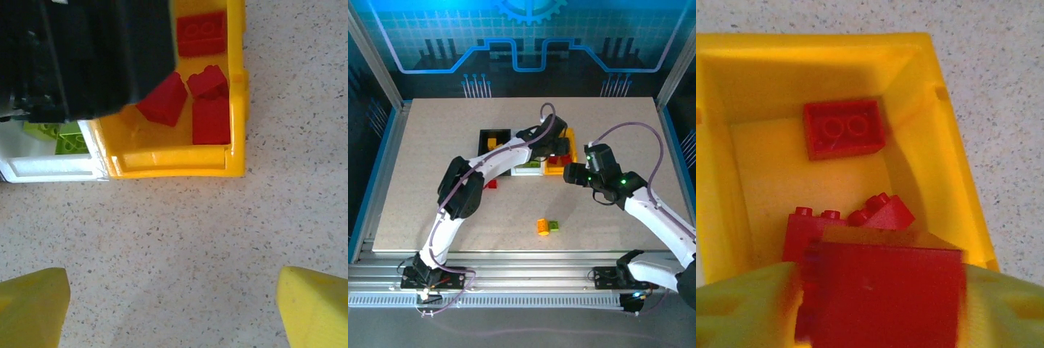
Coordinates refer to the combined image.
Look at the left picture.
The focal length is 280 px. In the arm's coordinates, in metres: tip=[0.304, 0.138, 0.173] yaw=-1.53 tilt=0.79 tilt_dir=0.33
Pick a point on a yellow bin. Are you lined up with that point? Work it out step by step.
Yellow bin: at (174, 163)
Going straight down, the gripper lands at: (225, 269)
Gap right in the picture ≈ -0.033 m
Gap up in the picture ≈ 0.086 m
Picture right, in the arm's axes = (cos(yaw), sin(yaw)) = (cos(-1.53), sin(-1.53)) = (0.041, -0.999)
Picture up, in the arm's axes = (-sin(yaw), cos(yaw)) = (0.999, 0.041)
Move = gap right · picture right + gap up · picture up = -0.033 · (0.041, -0.999) + 0.086 · (0.999, 0.041) = (0.085, 0.036) m
New position = tip + move = (0.304, 0.138) + (0.085, 0.036) = (0.389, 0.174) m
Length of the move = √(0.085² + 0.036²) = 0.092 m
Lined up (within 0.02 m)? 0.092 ≥ 0.02, so no
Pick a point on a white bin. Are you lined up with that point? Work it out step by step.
White bin: at (43, 168)
Going straight down, the gripper lands at: (225, 269)
Gap right in the picture ≈ -0.164 m
Gap up in the picture ≈ 0.096 m
Picture right, in the arm's axes = (cos(yaw), sin(yaw)) = (cos(-1.53), sin(-1.53)) = (0.041, -0.999)
Picture up, in the arm's axes = (-sin(yaw), cos(yaw)) = (0.999, 0.041)
Move = gap right · picture right + gap up · picture up = -0.164 · (0.041, -0.999) + 0.096 · (0.999, 0.041) = (0.089, 0.168) m
New position = tip + move = (0.304, 0.138) + (0.089, 0.168) = (0.393, 0.306) m
Length of the move = √(0.089² + 0.168²) = 0.190 m
Lined up (within 0.02 m)? 0.190 ≥ 0.02, so no
